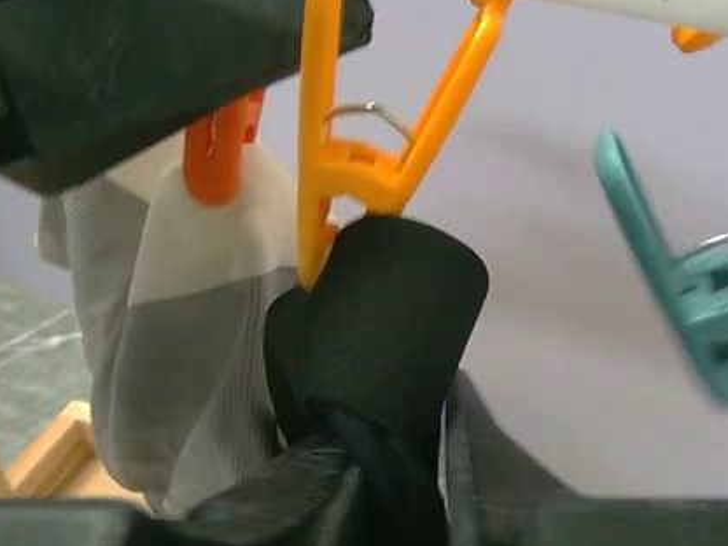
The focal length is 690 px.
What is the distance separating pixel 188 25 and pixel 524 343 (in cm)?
41.1

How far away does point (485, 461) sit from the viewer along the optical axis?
91 mm

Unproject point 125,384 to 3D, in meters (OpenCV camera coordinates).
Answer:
(-0.068, 0.032, 0.203)

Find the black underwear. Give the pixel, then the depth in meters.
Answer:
[387,312], 0.118 meters

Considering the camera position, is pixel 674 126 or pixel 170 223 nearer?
pixel 170 223

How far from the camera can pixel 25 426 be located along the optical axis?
60.9cm

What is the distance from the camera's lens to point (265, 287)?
184 millimetres

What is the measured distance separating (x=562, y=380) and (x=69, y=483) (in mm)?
388

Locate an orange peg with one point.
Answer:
[366, 146]

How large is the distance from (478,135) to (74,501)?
42.0 cm

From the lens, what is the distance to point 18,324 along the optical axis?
2.305 feet

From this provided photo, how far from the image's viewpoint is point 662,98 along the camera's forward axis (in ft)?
1.22

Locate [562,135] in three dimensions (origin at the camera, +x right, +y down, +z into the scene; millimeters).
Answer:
(120, -83, 409)

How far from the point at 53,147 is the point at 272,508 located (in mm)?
91

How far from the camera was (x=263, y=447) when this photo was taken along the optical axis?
7.72 inches

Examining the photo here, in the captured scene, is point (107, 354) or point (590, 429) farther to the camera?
point (590, 429)

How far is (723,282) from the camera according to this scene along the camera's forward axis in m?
0.11

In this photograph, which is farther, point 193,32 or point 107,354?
point 107,354

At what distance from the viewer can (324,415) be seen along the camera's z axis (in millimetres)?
112
